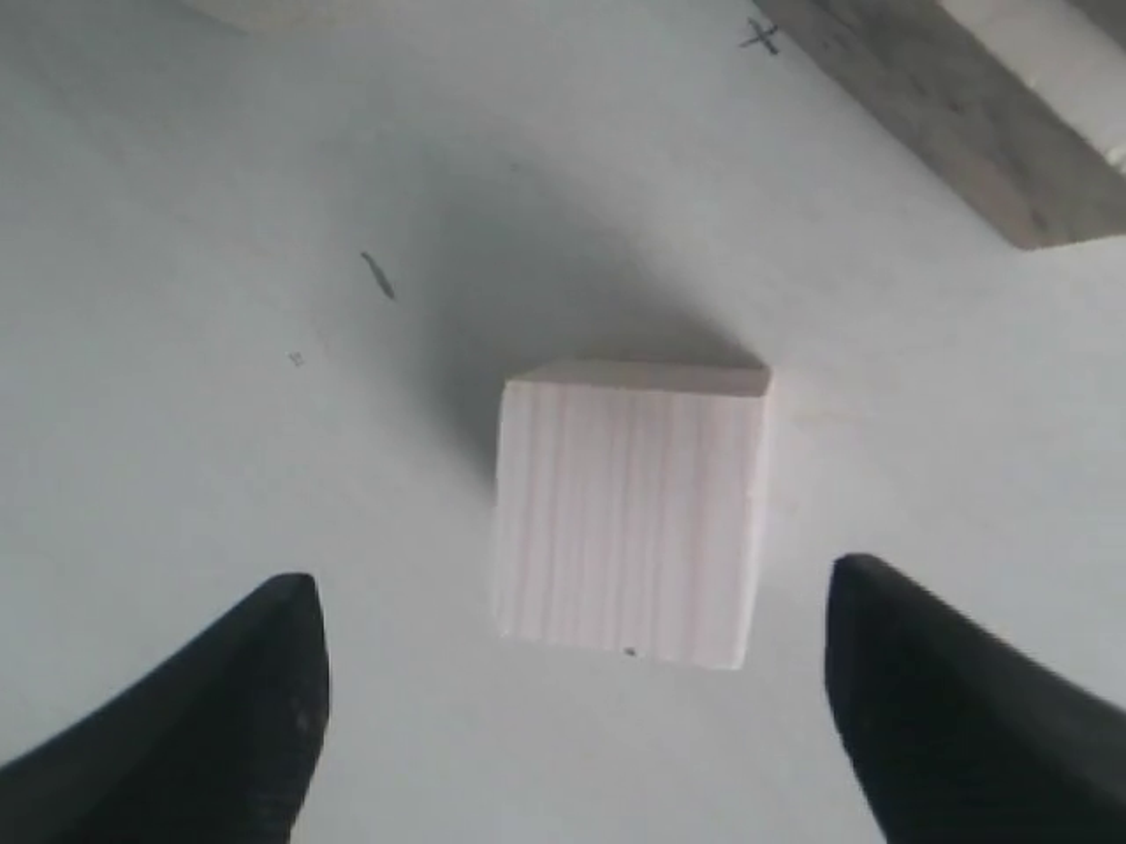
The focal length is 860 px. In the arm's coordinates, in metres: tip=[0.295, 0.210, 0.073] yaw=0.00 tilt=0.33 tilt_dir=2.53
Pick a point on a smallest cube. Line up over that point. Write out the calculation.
Smallest cube: at (627, 461)
Going straight down, the gripper lands at: (625, 537)
Error right in the image ≈ -0.001 m
Error up in the image ≈ 0.014 m
Image right, in the arm's axes = (cos(yaw), sin(yaw)) = (cos(0.00), sin(0.00)) = (1.000, 0.000)
Image up, in the arm's axes = (-sin(yaw), cos(yaw)) = (0.000, 1.000)
Move = error right × image right + error up × image up = -0.001 × (1.000, 0.000) + 0.014 × (0.000, 1.000) = (-0.001, 0.014) m
Target = tip + move = (0.295, 0.210) + (-0.001, 0.014) = (0.294, 0.224) m
Length of the move = √((-0.001)² + 0.014²) = 0.014 m
Lined up before the move (within 0.02 m)? 0.014 < 0.02, so yes
